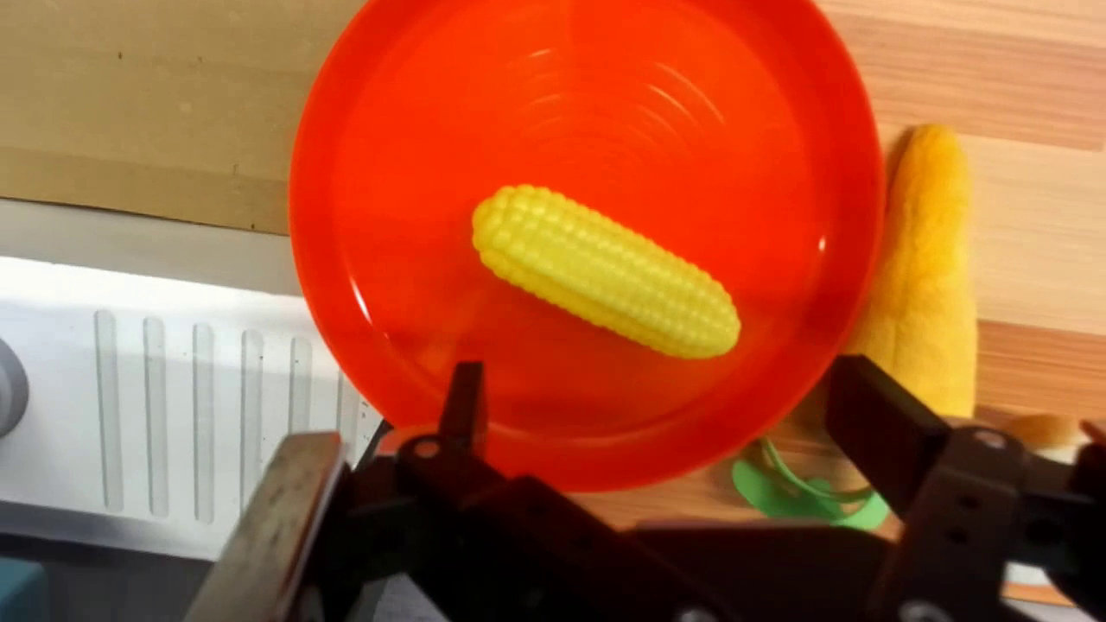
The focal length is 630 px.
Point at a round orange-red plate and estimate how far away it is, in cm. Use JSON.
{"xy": [674, 109], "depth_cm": 20.8}
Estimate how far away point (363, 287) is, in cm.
22.5
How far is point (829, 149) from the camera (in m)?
0.201
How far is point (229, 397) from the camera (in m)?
0.241
